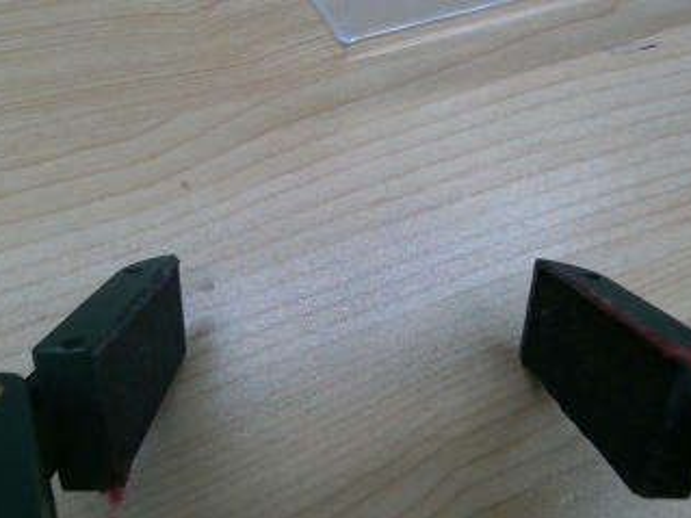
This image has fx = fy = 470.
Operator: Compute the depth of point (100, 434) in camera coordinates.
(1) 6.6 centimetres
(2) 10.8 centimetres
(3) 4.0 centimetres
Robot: 1
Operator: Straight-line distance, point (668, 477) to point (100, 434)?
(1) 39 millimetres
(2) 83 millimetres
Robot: 2
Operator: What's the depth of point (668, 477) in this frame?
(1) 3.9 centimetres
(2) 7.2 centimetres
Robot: 2
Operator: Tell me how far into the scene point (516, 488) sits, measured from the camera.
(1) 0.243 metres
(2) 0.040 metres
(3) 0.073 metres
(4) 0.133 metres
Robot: 4
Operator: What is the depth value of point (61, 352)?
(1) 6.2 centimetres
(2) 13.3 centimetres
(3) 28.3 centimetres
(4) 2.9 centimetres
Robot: 1
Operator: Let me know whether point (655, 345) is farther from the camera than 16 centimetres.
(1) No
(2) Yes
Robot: 1
